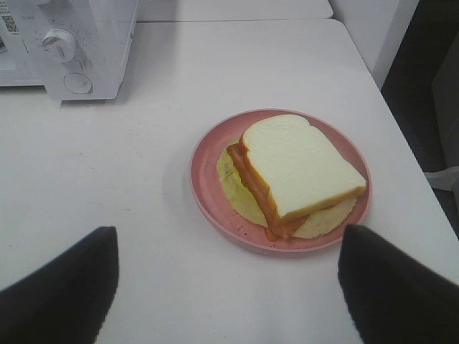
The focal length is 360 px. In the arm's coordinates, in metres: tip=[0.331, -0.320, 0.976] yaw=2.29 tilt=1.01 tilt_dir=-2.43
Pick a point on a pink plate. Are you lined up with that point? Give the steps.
Pink plate: pixel (247, 234)
Spot straight below the gripper: below the image
Error right in the image ≈ 0.029 m
Error up in the image ≈ 0.121 m
Image right, in the arm's axes = (cos(yaw), sin(yaw)) = (cos(2.29), sin(2.29)) = (-0.659, 0.752)
Image up, in the arm's axes = (-sin(yaw), cos(yaw)) = (-0.752, -0.659)
Move = error right * image right + error up * image up = 0.029 * (-0.659, 0.752) + 0.121 * (-0.752, -0.659) = (-0.110, -0.058) m
Target = tip + move = (0.331, -0.320) + (-0.110, -0.058) = (0.221, -0.378) m
Distance to move = sqrt((-0.110)^2 + (-0.058)^2) = 0.124 m
Lined up (within 0.02 m)? 0.124 >= 0.02, so no
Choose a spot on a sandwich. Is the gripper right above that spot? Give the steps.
Sandwich: pixel (282, 166)
Spot straight below the gripper: below the image
Error right in the image ≈ 0.067 m
Error up in the image ≈ 0.181 m
Image right, in the arm's axes = (cos(yaw), sin(yaw)) = (cos(2.29), sin(2.29)) = (-0.659, 0.752)
Image up, in the arm's axes = (-sin(yaw), cos(yaw)) = (-0.752, -0.659)
Move = error right * image right + error up * image up = 0.067 * (-0.659, 0.752) + 0.181 * (-0.752, -0.659) = (-0.180, -0.069) m
Target = tip + move = (0.331, -0.320) + (-0.180, -0.069) = (0.151, -0.389) m
Distance to move = sqrt((-0.180)^2 + (-0.069)^2) = 0.193 m
Lined up (within 0.02 m)? 0.193 >= 0.02, so no
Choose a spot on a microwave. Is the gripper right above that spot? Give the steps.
Microwave: pixel (64, 46)
Spot straight below the gripper: below the image
Error right in the image ≈ -0.187 m
Error up in the image ≈ 0.321 m
Image right, in the arm's axes = (cos(yaw), sin(yaw)) = (cos(2.29), sin(2.29)) = (-0.659, 0.752)
Image up, in the arm's axes = (-sin(yaw), cos(yaw)) = (-0.752, -0.659)
Move = error right * image right + error up * image up = -0.187 * (-0.659, 0.752) + 0.321 * (-0.752, -0.659) = (-0.118, -0.352) m
Target = tip + move = (0.331, -0.320) + (-0.118, -0.352) = (0.213, -0.672) m
Distance to move = sqrt((-0.118)^2 + (-0.352)^2) = 0.371 m
Lined up (within 0.02 m)? 0.371 >= 0.02, so no
